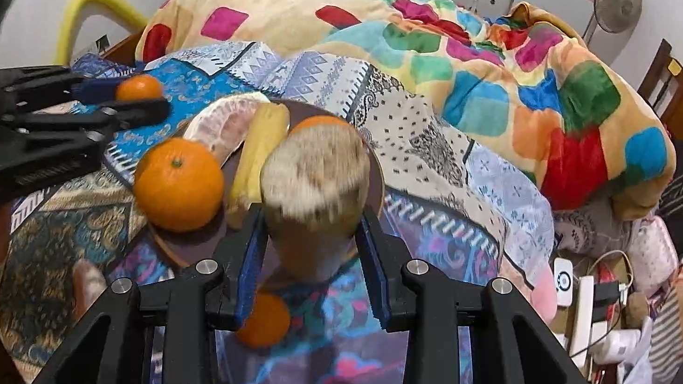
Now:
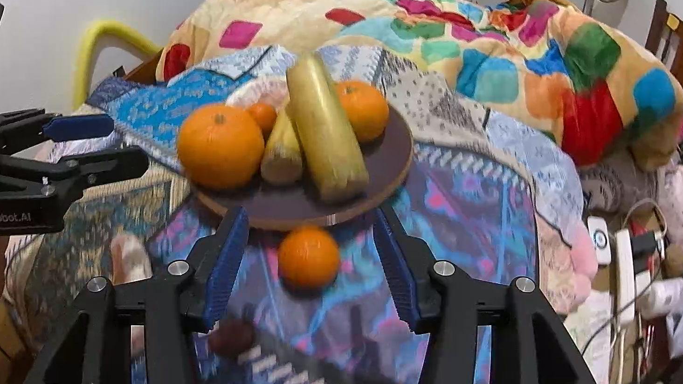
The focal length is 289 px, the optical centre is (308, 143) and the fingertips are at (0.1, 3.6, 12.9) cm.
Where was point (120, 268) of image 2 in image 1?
[81, 297]
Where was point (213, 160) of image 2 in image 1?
[167, 203]
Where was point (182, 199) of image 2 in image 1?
[140, 230]
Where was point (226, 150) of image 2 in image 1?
[182, 195]
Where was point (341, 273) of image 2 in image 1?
[290, 331]
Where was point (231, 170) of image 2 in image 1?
[185, 215]
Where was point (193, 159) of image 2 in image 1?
[148, 200]
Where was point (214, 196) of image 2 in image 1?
[167, 239]
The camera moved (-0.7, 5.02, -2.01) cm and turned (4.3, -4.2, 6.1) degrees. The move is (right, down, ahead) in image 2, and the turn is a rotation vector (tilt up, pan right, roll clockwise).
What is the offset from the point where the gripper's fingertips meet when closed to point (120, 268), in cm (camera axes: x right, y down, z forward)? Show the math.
In image 1: (81, 297)
Lens distortion: too large to triangulate
Depth by eye ≈ 15.3 cm
Right of the camera ≈ -12.9 cm
Down from the camera ≈ 8.6 cm
Offset = (right, down, depth) - fingertips = (-12.9, 8.6, 15.3) - (0.1, 3.6, 12.9) = (-13.0, 5.0, 2.4) cm
Between the fingers? no
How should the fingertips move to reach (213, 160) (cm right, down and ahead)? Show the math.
In image 1: (167, 203)
Lens distortion: too large to triangulate
Depth by eye ≈ 18.5 cm
Right of the camera ≈ -6.3 cm
Down from the camera ≈ 1.1 cm
Offset = (right, down, depth) - fingertips = (-6.3, 1.1, 18.5) - (0.1, 3.6, 12.9) = (-6.4, -2.5, 5.6) cm
Between the fingers? no
